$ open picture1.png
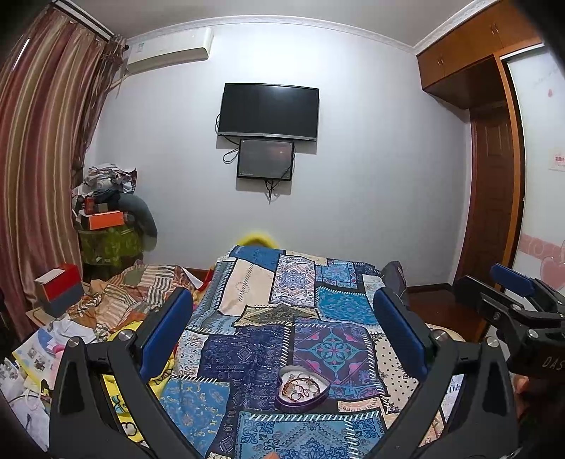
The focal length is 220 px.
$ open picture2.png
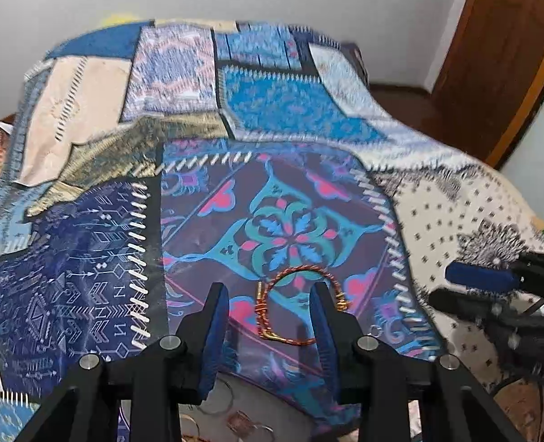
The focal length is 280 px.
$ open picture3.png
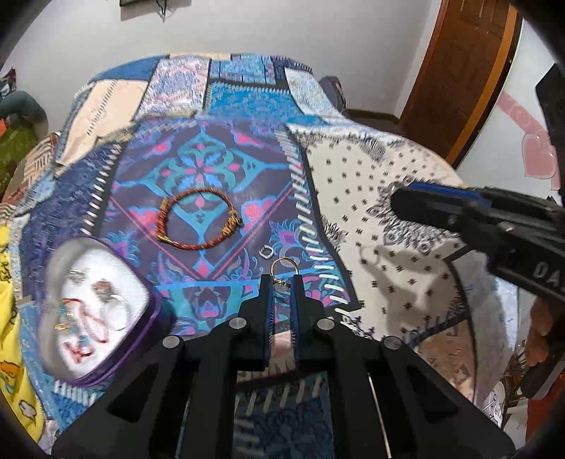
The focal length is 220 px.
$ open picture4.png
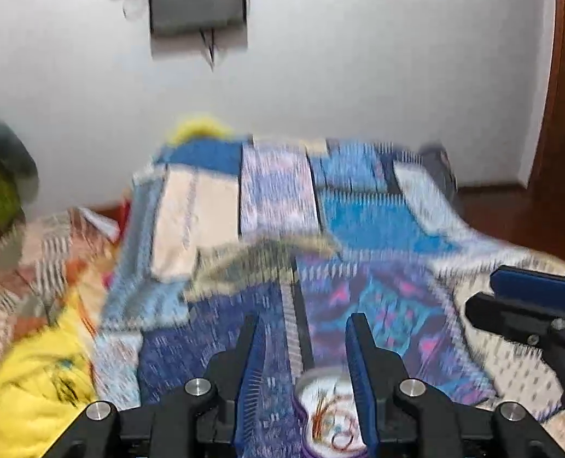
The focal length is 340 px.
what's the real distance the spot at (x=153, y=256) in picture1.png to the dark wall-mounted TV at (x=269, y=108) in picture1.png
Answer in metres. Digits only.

1.56

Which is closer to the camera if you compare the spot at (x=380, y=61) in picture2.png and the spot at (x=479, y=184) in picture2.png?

spot at (x=479, y=184) in picture2.png

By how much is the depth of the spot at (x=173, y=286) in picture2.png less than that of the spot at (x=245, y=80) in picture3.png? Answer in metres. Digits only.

0.32

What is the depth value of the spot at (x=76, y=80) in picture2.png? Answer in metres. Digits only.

0.36

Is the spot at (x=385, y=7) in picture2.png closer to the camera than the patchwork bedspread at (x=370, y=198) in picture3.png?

no

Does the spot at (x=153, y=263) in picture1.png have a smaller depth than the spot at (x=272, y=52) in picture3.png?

no

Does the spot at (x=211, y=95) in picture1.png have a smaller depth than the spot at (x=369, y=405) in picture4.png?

no

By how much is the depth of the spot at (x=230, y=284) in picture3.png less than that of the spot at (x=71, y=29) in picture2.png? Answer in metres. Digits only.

0.62

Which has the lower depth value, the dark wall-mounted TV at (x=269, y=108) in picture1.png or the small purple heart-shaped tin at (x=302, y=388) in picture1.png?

small purple heart-shaped tin

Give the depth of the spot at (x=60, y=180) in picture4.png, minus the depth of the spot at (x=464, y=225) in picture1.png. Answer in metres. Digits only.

-0.30

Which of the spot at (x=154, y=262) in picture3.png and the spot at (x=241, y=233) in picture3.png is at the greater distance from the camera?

spot at (x=241, y=233) in picture3.png

